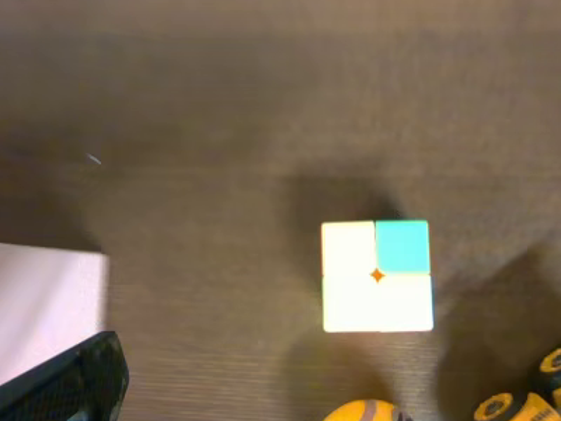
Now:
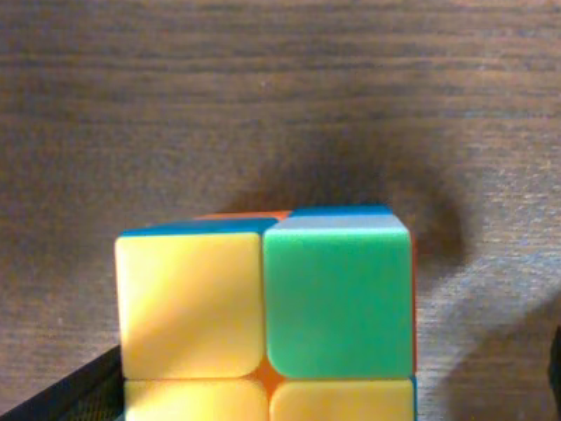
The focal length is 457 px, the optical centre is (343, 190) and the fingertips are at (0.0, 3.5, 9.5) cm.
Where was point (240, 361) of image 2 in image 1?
[368, 268]
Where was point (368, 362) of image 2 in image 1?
[414, 268]
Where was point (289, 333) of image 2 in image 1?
[385, 257]
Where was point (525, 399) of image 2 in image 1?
[487, 325]
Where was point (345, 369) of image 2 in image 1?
[406, 271]
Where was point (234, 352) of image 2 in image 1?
[365, 265]
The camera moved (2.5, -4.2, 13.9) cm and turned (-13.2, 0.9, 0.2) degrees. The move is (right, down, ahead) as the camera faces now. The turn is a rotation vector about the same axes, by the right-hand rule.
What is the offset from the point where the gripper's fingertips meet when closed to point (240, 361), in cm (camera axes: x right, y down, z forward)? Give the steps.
In image 1: (368, 268)
Lens distortion: small
Corrected for the turn = (368, 268) rotated by (13.2, -0.9, -0.2) degrees = (361, 162)
Disparity in y = 162 − 361 = -199 px
Pixels from centre = 162 − 190 = -28 px
Depth = (focal length × move down − pixels from centre × move ahead) / disparity = (457 × (-4.2) − (-28) × 13.9) / (-199) = (-1919.4 − (-389.2)) / (-199) = -1530.2 / (-199) = 7.7 cm
Right of the camera = (x − centre x) × depth / focal length = (240 − 343) × 7.7 / 457 = -1.7 cm
Down from the camera = (y − centre y) × depth / focal length = (361 − 190) × 7.7 / 457 = 2.9 cm
From the fingertips = (right, down, depth) − fingertips = (-1.7, 2.9, 7.7) − (0.0, 3.5, 9.5) = (-1.7, -0.6, -1.8) cm
Would closing now pinch that exact spot? maybe
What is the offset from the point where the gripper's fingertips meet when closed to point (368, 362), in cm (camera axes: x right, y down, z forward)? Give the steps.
In image 1: (414, 268)
Lens distortion: small
Corrected for the turn = (414, 268) rotated by (13.2, -0.9, -0.2) degrees = (406, 162)
Disparity in y = 162 − 362 = -200 px
Pixels from centre = 162 − 190 = -28 px
Depth = (focal length × move down − pixels from centre × move ahead) / disparity = (457 × (-4.2) − (-28) × 13.9) / (-200) = (-1919.4 − (-389.2)) / (-200) = -1530.2 / (-200) = 7.7 cm
Right of the camera = (x − centre x) × depth / focal length = (368 − 343) × 7.7 / 457 = 0.4 cm
Down from the camera = (y − centre y) × depth / focal length = (362 − 190) × 7.7 / 457 = 2.9 cm
From the fingertips = (right, down, depth) − fingertips = (0.4, 2.9, 7.7) − (0.0, 3.5, 9.5) = (0.4, -0.6, -1.8) cm
Would closing now pinch that exact spot? maybe
